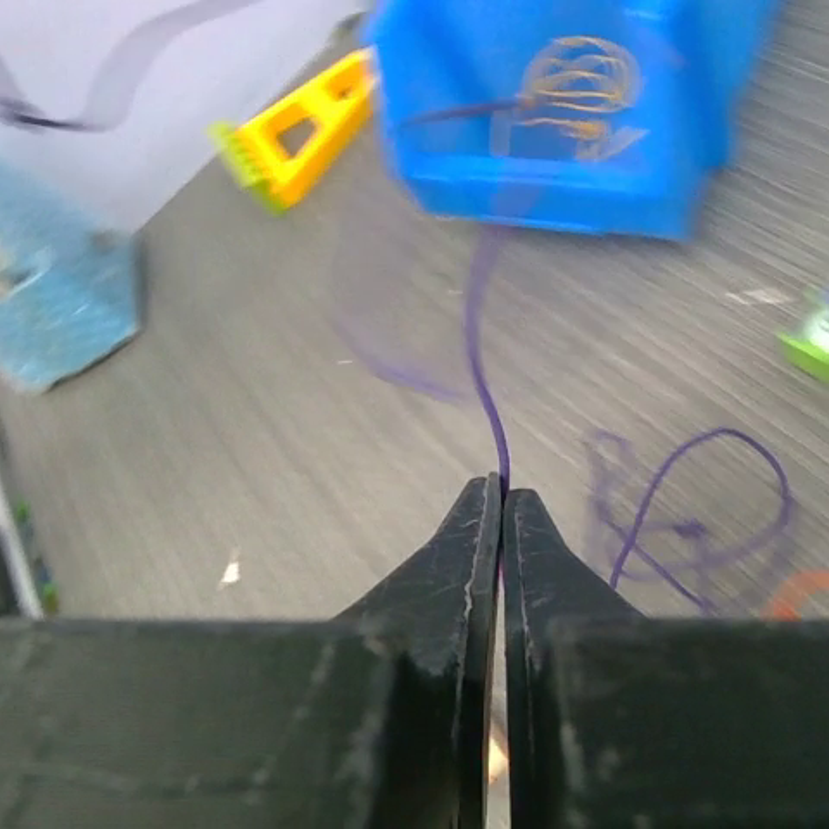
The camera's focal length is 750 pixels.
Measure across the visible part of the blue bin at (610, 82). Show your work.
True size ≈ 16.9 cm
Opposite edges: (380, 120), (733, 120)
Size in pixels = 733 − 380 = 353 px
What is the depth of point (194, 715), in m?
0.032
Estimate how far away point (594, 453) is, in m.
0.331
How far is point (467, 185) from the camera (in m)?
0.368
